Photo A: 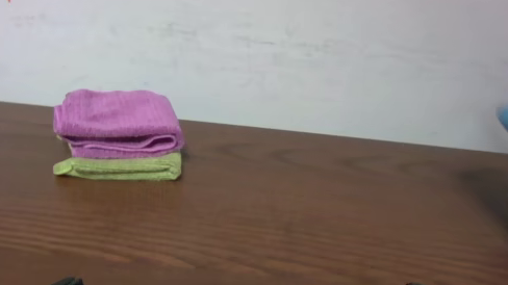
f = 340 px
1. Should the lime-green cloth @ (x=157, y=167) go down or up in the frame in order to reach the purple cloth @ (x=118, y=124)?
up
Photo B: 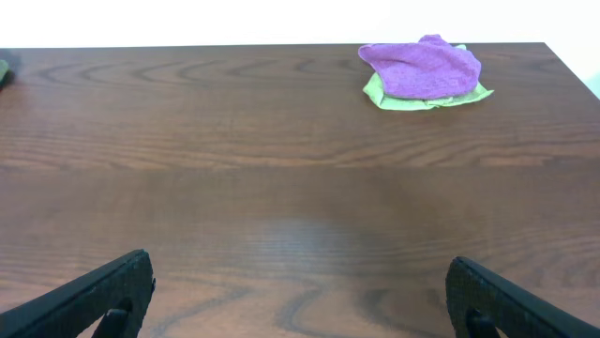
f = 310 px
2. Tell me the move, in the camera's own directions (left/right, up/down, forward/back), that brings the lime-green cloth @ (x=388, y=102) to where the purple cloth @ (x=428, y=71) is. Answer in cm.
right: 7.1, up: 5.8, forward: 0.1
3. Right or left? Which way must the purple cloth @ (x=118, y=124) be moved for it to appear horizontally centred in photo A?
right
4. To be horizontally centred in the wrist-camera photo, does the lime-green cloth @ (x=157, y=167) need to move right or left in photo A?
right
